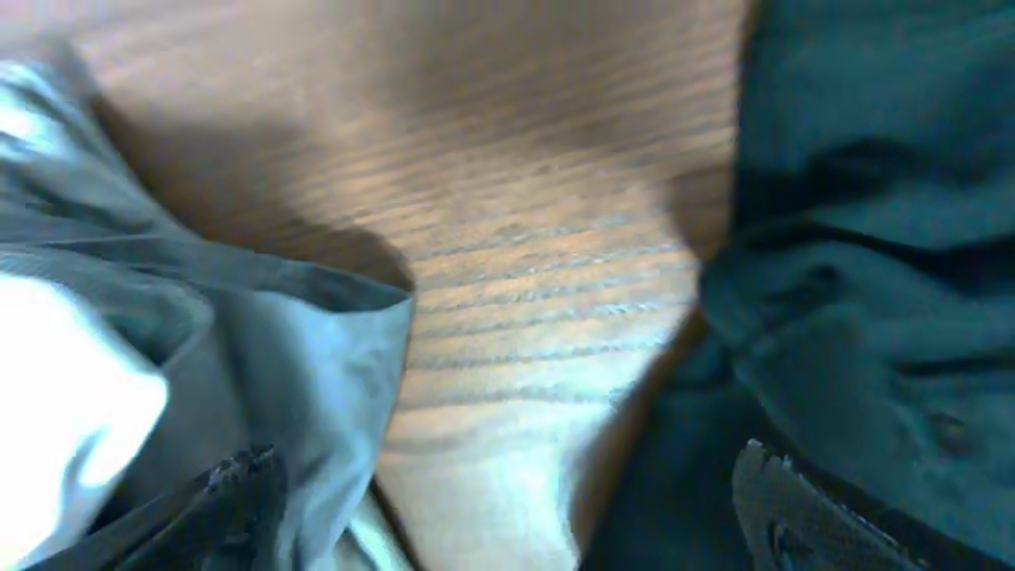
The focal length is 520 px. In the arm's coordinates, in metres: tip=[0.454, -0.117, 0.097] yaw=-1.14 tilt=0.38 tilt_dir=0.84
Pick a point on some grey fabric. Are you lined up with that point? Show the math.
Grey fabric: at (273, 333)
Going straight down, the gripper lands at: (552, 343)
Offset right in the image ≈ -0.090 m
Offset up in the image ≈ 0.008 m
Image right, in the arm's axes = (cos(yaw), sin(yaw)) = (cos(-1.14), sin(-1.14)) = (0.418, -0.909)
Image up, in the arm's axes = (-sin(yaw), cos(yaw)) = (0.909, 0.418)
Move = offset right * image right + offset up * image up = -0.090 * (0.418, -0.909) + 0.008 * (0.909, 0.418) = (-0.030, 0.085) m
Goal = tip + move = (0.454, -0.117) + (-0.030, 0.085) = (0.424, -0.032) m
Distance to move = sqrt((-0.030)^2 + 0.085^2) = 0.090 m
Lined up (within 0.02 m)? 0.090 >= 0.02, so no
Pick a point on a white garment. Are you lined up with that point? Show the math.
White garment: at (83, 389)
Going straight down, the gripper lands at: (552, 343)
Offset right in the image ≈ -0.092 m
Offset up in the image ≈ 0.008 m (measured parallel to the ground, though from here the point appears below the landing spot)
Image right, in the arm's axes = (cos(yaw), sin(yaw)) = (cos(-1.14), sin(-1.14)) = (0.418, -0.909)
Image up, in the arm's axes = (-sin(yaw), cos(yaw)) = (0.909, 0.418)
Move = offset right * image right + offset up * image up = -0.092 * (0.418, -0.909) + 0.008 * (0.909, 0.418) = (-0.031, 0.087) m
Goal = tip + move = (0.454, -0.117) + (-0.031, 0.087) = (0.423, -0.030) m
Distance to move = sqrt((-0.031)^2 + 0.087^2) = 0.092 m
Lined up (within 0.02 m)? 0.092 >= 0.02, so no
